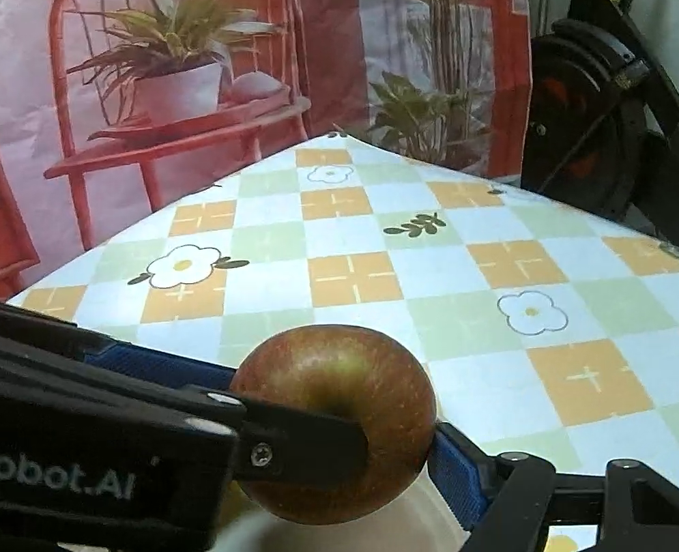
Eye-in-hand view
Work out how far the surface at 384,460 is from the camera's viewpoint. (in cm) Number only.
12.1
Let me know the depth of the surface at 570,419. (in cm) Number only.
21.6
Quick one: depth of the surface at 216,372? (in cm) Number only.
16.6
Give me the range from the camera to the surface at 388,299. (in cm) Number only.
30.1
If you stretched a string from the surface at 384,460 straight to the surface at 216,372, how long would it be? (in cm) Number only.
7.1
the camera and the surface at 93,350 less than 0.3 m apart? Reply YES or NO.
YES.
